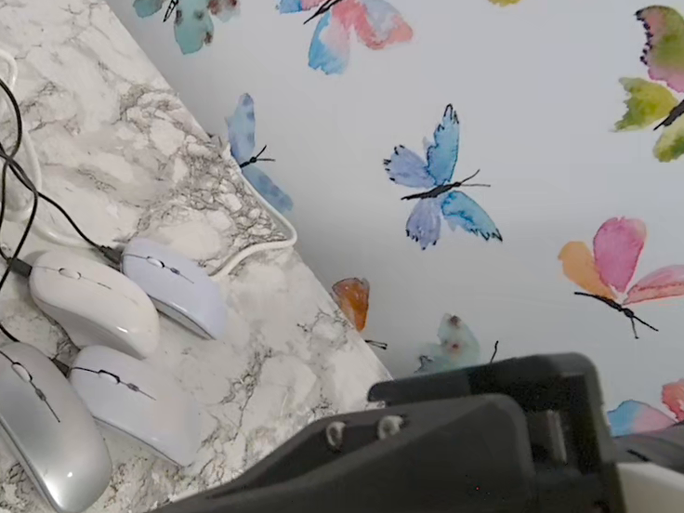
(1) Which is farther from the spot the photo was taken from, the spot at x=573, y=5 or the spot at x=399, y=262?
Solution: the spot at x=399, y=262
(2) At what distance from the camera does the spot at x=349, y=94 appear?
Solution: 74.0 centimeters
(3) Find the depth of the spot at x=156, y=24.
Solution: 77.9 centimeters
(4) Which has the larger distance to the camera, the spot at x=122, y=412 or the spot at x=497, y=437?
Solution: the spot at x=122, y=412
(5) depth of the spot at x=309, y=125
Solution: 76.3 centimeters
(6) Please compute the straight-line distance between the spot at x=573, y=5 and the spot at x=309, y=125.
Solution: 26.6 centimeters
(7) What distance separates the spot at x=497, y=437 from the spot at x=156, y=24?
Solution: 76.0 centimeters
